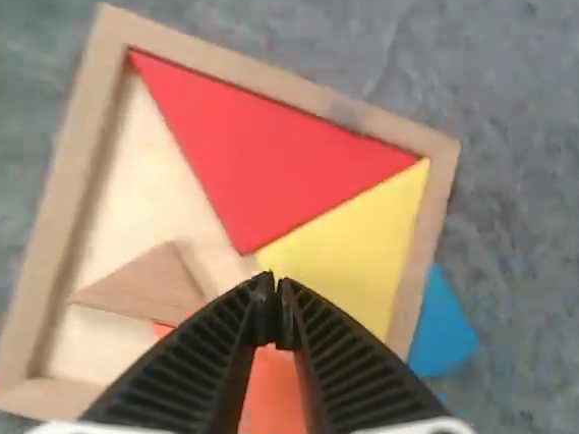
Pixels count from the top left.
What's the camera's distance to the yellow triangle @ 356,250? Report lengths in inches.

5.9 in.

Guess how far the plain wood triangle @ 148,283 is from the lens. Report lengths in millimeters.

144 mm.

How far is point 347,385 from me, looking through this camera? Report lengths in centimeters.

8.7 cm.

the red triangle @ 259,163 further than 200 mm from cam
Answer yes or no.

No.

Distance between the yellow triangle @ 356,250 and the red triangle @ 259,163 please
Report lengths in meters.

0.042 m.

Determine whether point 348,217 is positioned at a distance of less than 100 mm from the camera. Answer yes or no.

No.

